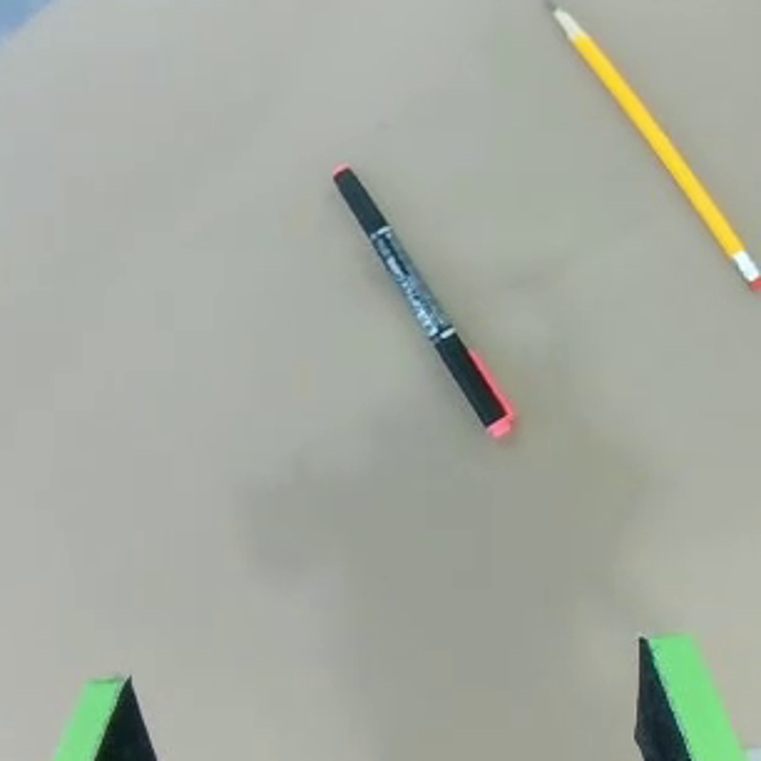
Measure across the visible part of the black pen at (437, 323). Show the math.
True size ≈ 13.3 cm
Opposite edges: (340, 170), (506, 430)
Size in the image = sqrt((506 - 340)^2 + (430 - 170)^2) = 308 px
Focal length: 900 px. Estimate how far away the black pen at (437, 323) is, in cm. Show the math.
Distance = focal length * true size / size in the image = 900 * 13.3 / 308 = 38.9 cm
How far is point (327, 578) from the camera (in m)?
0.401
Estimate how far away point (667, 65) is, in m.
0.367
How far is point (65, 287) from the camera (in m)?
0.410
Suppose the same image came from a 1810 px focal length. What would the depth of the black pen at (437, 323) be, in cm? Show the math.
Distance = focal length * true size / size in the image = 1810 * 13.3 / 308 = 78.2 cm
